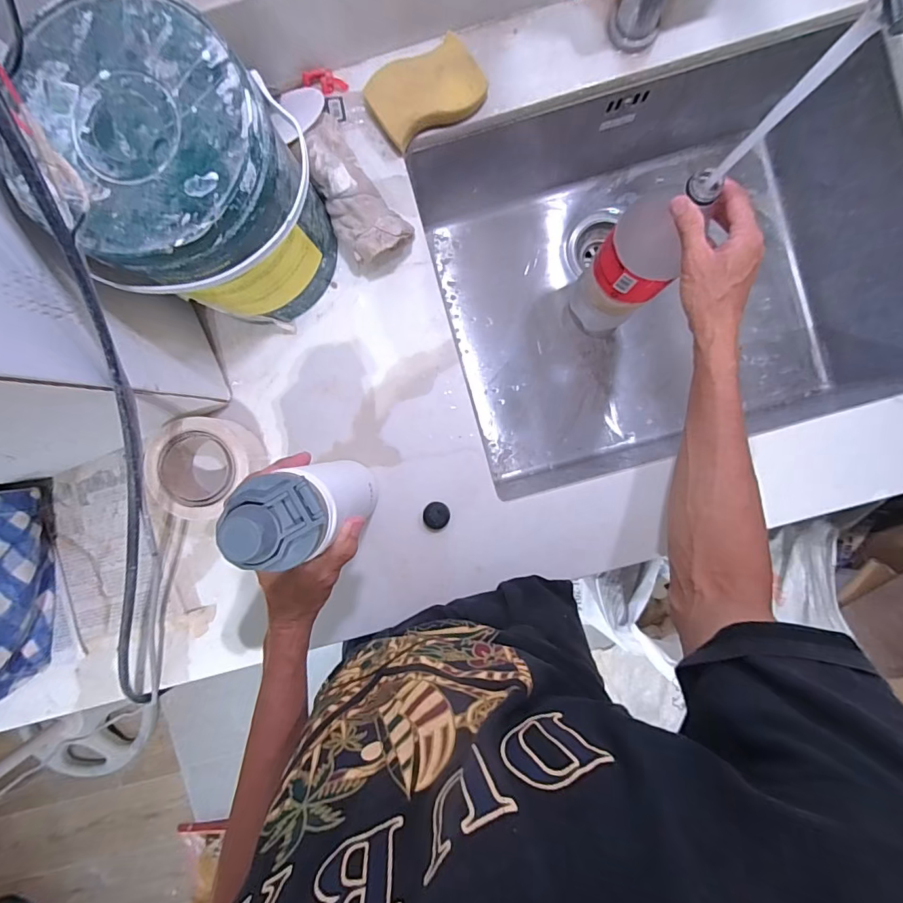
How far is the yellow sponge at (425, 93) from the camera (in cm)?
49.1
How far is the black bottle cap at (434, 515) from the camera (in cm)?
51.7
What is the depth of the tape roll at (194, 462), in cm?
49.8
